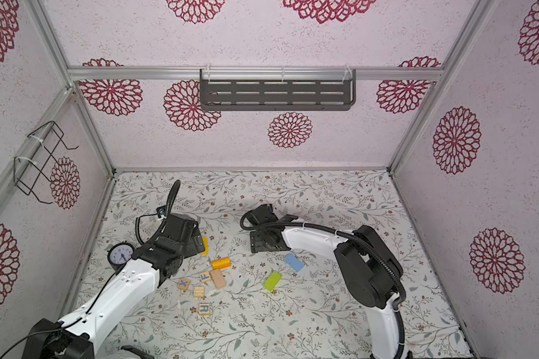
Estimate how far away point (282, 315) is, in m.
0.87
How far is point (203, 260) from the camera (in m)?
0.98
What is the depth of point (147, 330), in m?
0.84
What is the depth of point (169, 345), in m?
0.81
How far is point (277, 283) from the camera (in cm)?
92.8
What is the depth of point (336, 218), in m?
1.09
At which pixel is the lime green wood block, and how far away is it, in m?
(270, 284), 0.920 m
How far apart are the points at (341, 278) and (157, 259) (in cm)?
61.1
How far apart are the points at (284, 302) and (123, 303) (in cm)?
52.5
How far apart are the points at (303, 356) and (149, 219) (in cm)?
66.6
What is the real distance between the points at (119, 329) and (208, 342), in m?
0.25
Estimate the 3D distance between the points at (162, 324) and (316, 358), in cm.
43.3
